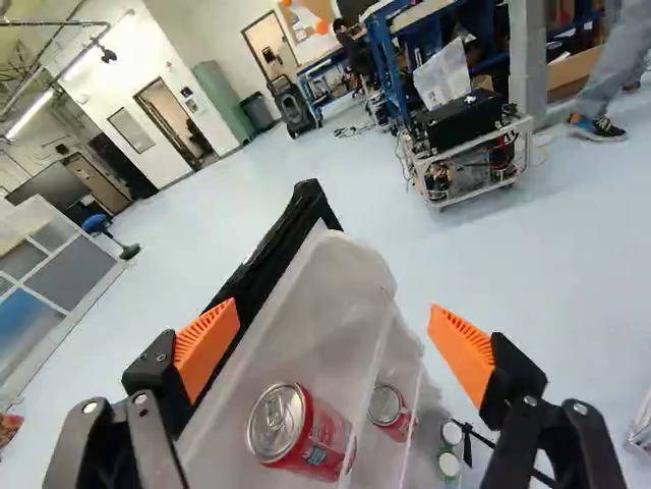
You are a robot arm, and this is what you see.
Which object lies further away from the lens, the point at (447,409) or the point at (170,271)?
(A) the point at (447,409) (B) the point at (170,271)
-> B
Tell which is farther away: the point at (337,23) or the point at (104,284).
(A) the point at (104,284) (B) the point at (337,23)
-> B
Say how far the point at (104,284) is from the point at (442,292).
(A) 717 cm (B) 397 cm (C) 220 cm
-> B
Find which of the point at (551,88) and the point at (442,292) lies farther from the camera.
(A) the point at (442,292) (B) the point at (551,88)
-> B
the depth at the point at (231,146)?
(A) 1918 cm (B) 636 cm (C) 1105 cm
-> B
How long would a straight line from the point at (337,23) to the point at (551,88) be?
(A) 42 cm (B) 429 cm (C) 197 cm (D) 91 cm
-> B
